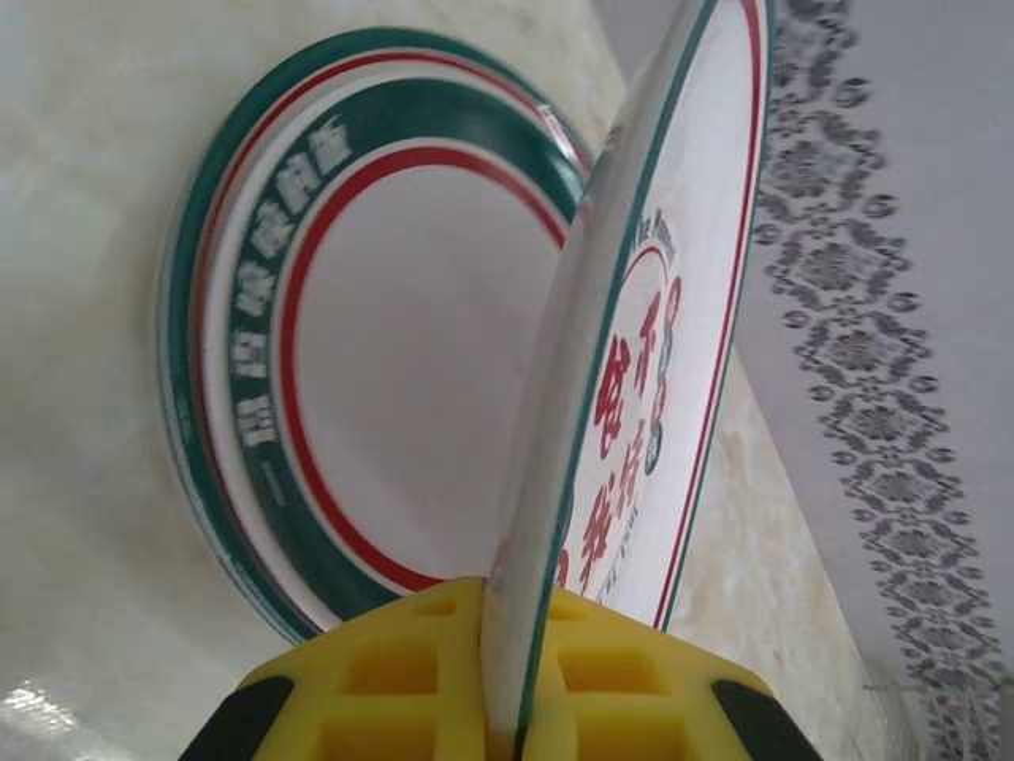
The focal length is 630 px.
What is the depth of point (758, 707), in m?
0.06
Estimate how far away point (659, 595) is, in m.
0.20
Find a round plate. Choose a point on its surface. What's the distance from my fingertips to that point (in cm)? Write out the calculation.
Where the fingertips would meet: pixel (501, 613), depth ≈ 9.4 cm
Round plate: pixel (377, 210), depth ≈ 17.9 cm
Ahead = object depth - fingertip depth = 17.9 - 9.4 = 8.5 cm
Right of the fingertips ≈ -3.5 cm
Down from the fingertips ≈ -8.5 cm
Distance = √(ahead² + right² + down²) = √(8.5² + (-3.5)² + (-8.5)²) = 12.5 cm
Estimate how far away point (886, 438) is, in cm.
40.0
